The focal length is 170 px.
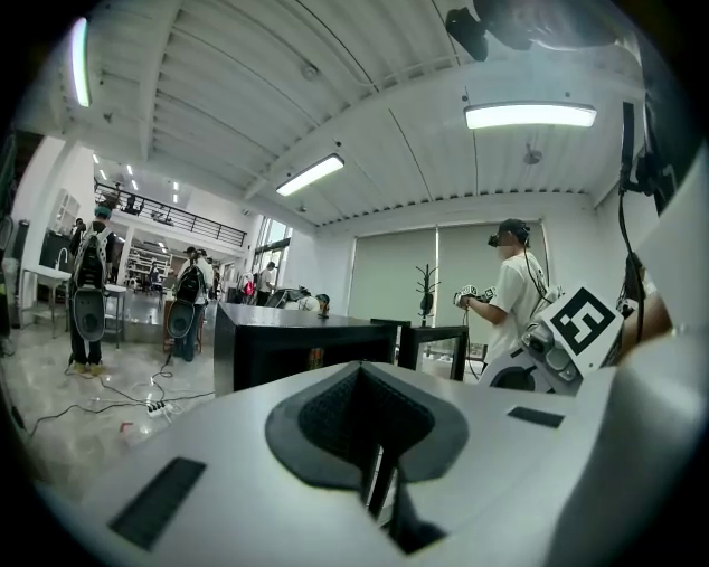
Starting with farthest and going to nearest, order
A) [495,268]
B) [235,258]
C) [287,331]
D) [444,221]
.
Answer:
[235,258] → [444,221] → [495,268] → [287,331]

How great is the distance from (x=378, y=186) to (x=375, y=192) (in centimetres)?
17.9

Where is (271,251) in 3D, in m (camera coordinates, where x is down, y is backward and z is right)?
(-0.961, -4.675, -2.475)

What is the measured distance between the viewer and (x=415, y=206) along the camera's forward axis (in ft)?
8.51

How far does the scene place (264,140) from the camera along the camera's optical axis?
4.908 feet

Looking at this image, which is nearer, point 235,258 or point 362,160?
point 362,160

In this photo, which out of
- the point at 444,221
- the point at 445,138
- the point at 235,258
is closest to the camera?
the point at 445,138

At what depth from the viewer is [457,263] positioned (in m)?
2.39

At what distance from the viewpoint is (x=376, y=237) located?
3.25 meters

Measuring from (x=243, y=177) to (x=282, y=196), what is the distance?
0.76 metres

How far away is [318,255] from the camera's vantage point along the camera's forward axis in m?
3.87

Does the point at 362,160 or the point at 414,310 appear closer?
the point at 362,160

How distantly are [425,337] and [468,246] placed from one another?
2.58 metres

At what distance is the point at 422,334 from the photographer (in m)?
0.39

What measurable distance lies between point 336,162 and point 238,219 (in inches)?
185.25

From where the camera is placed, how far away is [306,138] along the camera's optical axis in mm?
1444

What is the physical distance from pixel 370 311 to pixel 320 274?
4.754 feet

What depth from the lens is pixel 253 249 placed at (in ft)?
15.58

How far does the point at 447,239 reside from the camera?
2.50 m

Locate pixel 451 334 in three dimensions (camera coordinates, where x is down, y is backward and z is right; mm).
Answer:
(170, -497, 317)

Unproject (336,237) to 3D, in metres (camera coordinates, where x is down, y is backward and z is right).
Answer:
(-1.009, -3.617, -0.406)

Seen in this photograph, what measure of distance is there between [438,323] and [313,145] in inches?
115.64

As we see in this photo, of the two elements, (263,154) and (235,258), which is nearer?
(263,154)
